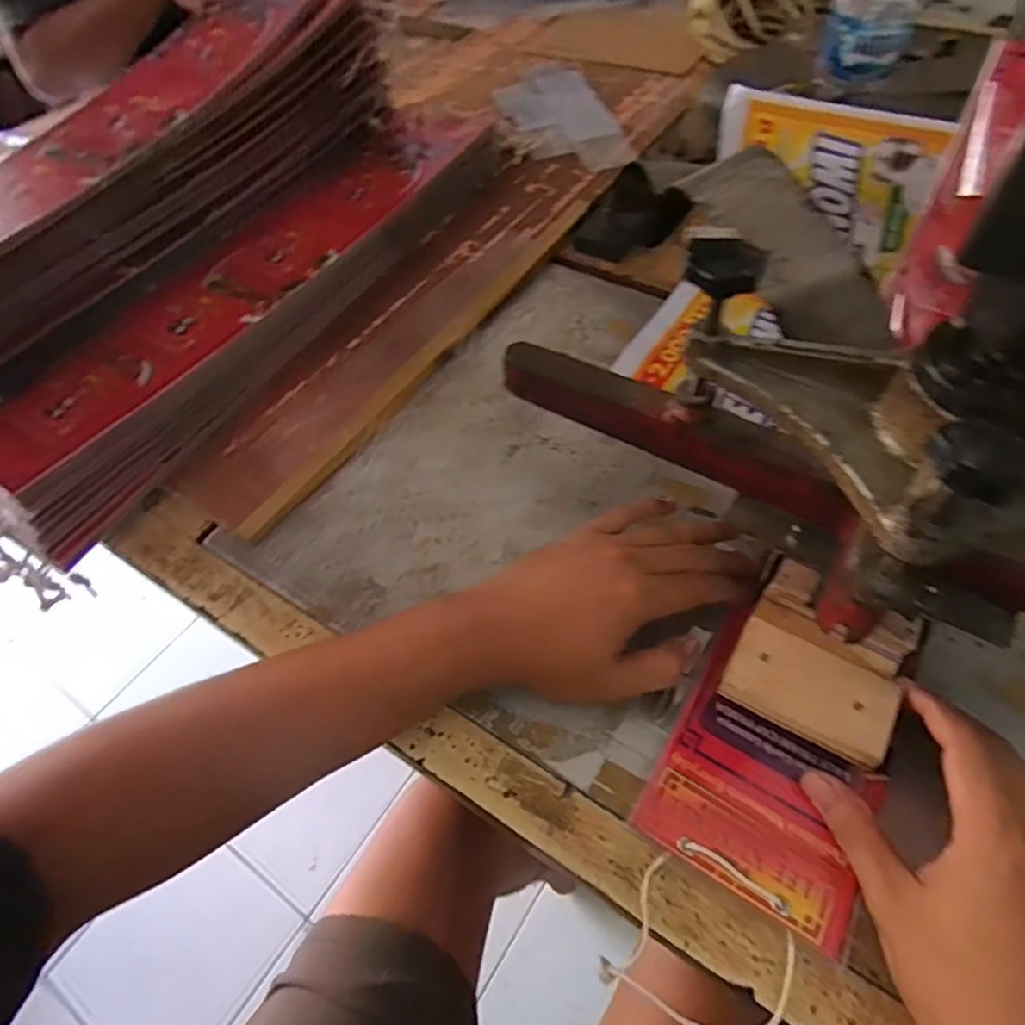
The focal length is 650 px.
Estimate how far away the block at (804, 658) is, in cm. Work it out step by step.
Endpoints: (742, 629), (901, 708)
Real size ~ 9.6 cm
Apparent size = sqrt((901 - 742)**2 + (708 - 629)**2) = 178 px
Depth = focal length * real size / apparent size = 650 * 9.6 / 178 = 35.1 cm
